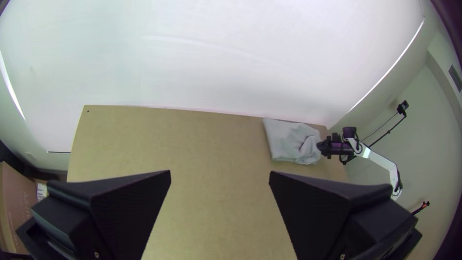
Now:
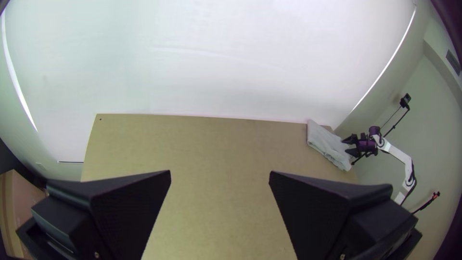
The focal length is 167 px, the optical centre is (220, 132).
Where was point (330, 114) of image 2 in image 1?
[326, 114]
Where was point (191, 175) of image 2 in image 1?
[181, 173]
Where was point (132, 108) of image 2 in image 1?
[121, 99]
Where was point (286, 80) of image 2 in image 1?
[285, 78]
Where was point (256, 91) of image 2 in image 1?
[253, 87]
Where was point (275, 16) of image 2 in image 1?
[280, 10]
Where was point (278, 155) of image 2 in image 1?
[271, 155]
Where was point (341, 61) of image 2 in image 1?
[344, 63]
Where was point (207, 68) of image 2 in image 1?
[202, 60]
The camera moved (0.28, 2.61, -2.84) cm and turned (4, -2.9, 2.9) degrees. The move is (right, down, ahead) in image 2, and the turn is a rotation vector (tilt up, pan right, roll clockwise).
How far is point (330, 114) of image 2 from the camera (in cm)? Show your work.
Same point in image 1: (326, 114)
Lens distortion: too large to triangulate
Depth: about 88.9 cm
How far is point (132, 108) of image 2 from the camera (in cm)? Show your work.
Same point in image 1: (121, 99)
Lens distortion: too large to triangulate
Depth: about 50.4 cm
